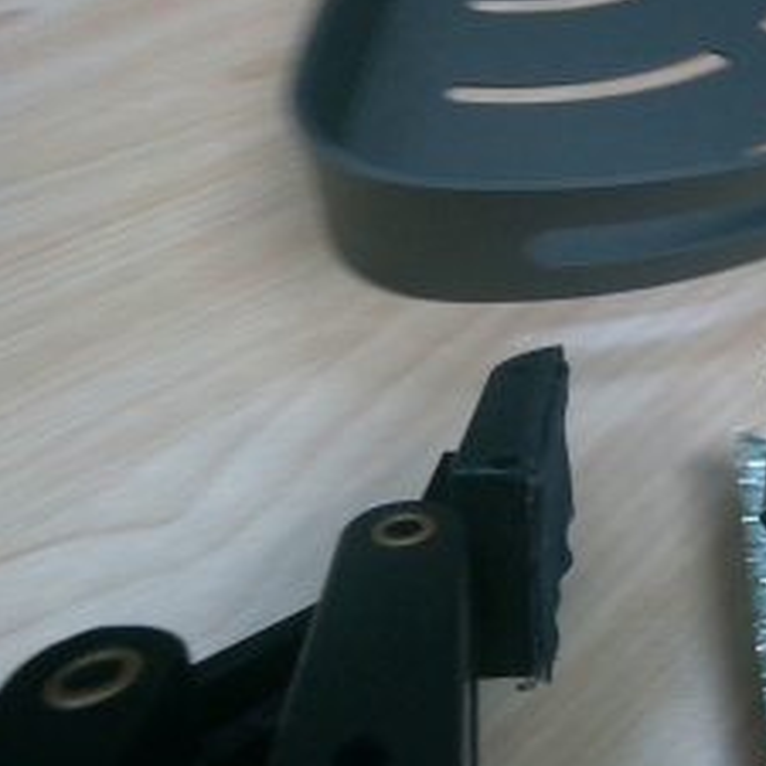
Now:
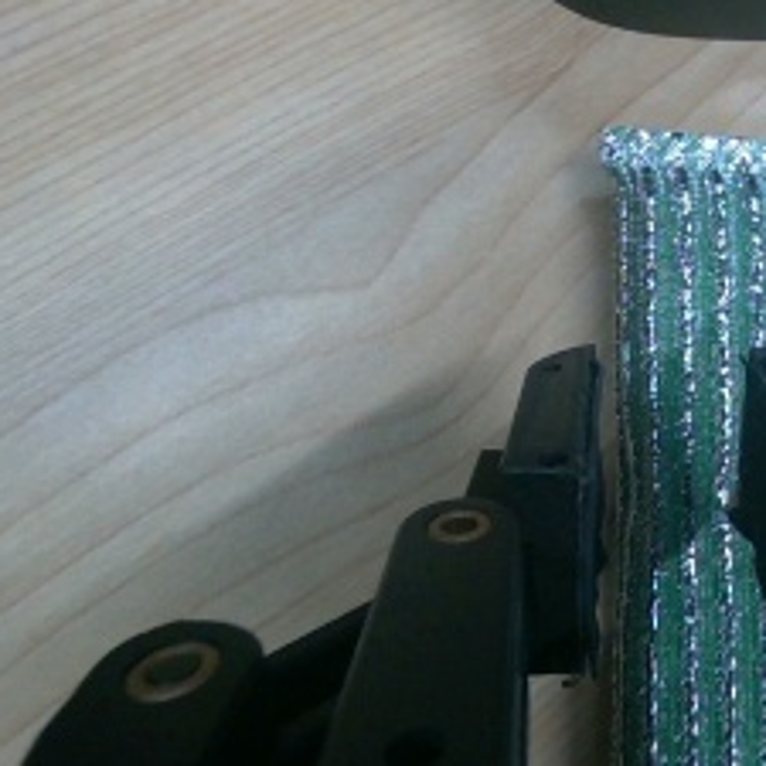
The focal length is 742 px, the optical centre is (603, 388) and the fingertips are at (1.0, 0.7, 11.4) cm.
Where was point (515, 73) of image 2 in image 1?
[327, 338]
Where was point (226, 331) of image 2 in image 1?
[33, 571]
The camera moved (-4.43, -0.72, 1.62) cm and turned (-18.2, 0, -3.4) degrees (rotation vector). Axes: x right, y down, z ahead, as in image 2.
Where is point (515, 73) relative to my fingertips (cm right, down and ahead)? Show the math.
Same point in image 1: (327, 338)
Lens distortion: small
Corrected for the turn = (327, 338) rotated by (18.2, 0, 3.4) degrees = (316, 69)
Parallax in x = 316 - 515 = -199 px
Pixels from centre = 316 - 603 = -287 px
Depth = (focal length × move right - pixels from centre × move ahead) / parallax = (742 × (-4.43) - (-287) × 1.62) / (-199) = (-3287.06 - (-464.94)) / (-199) = -2822.12 / (-199) = 14.2 cm
Right of the camera = (x - centre x) × depth / focal length = (515 - 603) × 14.2 / 742 = -1.7 cm
Down from the camera = (y - centre y) × depth / focal length = (73 - 388) × 14.2 / 742 = -6.0 cm
From the fingertips = (right, down, depth) - fingertips = (-1.7, -6.0, 14.2) - (1.0, 0.7, 11.4) = (-2.7, -6.7, 2.8) cm
Is that point where the fingertips would close? no
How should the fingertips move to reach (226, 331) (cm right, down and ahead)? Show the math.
Same point in image 1: (33, 571)
Lens distortion: small
Corrected for the turn = (33, 571) rotated by (18.2, 0, 3.4) degrees = (41, 298)
Parallax in x = 41 - 226 = -185 px
Pixels from centre = 41 - 603 = -562 px
Depth = (focal length × move right - pixels from centre × move ahead) / parallax = (742 × (-4.43) - (-562) × 1.62) / (-185) = (-3287.06 - (-910.44)) / (-185) = -2376.62 / (-185) = 12.8 cm
Right of the camera = (x - centre x) × depth / focal length = (226 - 603) × 12.8 / 742 = -6.5 cm
Down from the camera = (y - centre y) × depth / focal length = (331 - 388) × 12.8 / 742 = -1.0 cm
From the fingertips = (right, down, depth) - fingertips = (-6.5, -1.0, 12.8) - (1.0, 0.7, 11.4) = (-7.5, -1.7, 1.4) cm
Is that point where the fingertips would close? no
